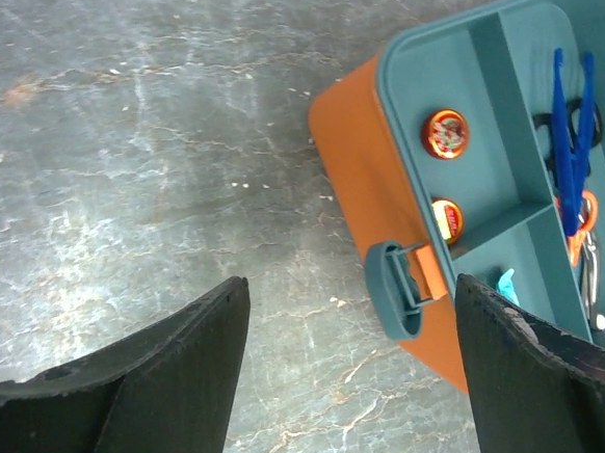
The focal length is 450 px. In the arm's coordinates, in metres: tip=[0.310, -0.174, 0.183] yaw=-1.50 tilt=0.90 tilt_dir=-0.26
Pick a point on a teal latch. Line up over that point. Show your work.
Teal latch: at (397, 290)
Going straight down, the gripper lands at: (255, 245)
Offset right in the picture ≈ 0.046 m
Offset up in the picture ≈ -0.013 m
Picture right, in the arm's axes = (cos(yaw), sin(yaw)) = (cos(-1.50), sin(-1.50)) = (0.071, -0.997)
Picture up, in the arm's axes = (-sin(yaw), cos(yaw)) = (0.997, 0.071)
Move = offset right × picture right + offset up × picture up = 0.046 × (0.071, -0.997) + (-0.013) × (0.997, 0.071) = (-0.010, -0.047) m
New position = tip + move = (0.310, -0.174) + (-0.010, -0.047) = (0.300, -0.221) m
Length of the move = √((-0.010)² + (-0.047)²) = 0.048 m
Lined up before the move (within 0.02 m)? 0.048 ≥ 0.02, so no
